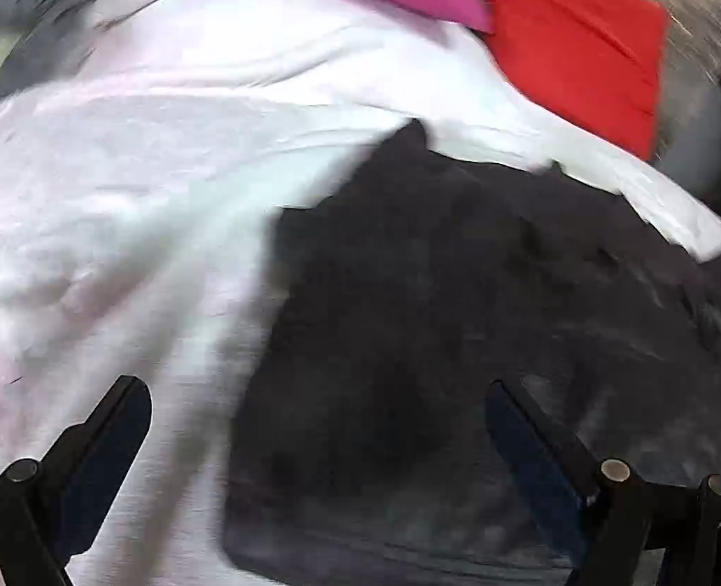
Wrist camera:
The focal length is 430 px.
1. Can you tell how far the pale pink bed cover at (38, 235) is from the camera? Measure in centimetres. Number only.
21.3
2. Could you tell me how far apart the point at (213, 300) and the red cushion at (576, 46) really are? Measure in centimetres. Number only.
78.9
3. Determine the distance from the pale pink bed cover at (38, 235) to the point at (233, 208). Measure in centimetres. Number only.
13.3
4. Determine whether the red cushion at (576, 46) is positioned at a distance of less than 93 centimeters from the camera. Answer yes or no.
yes
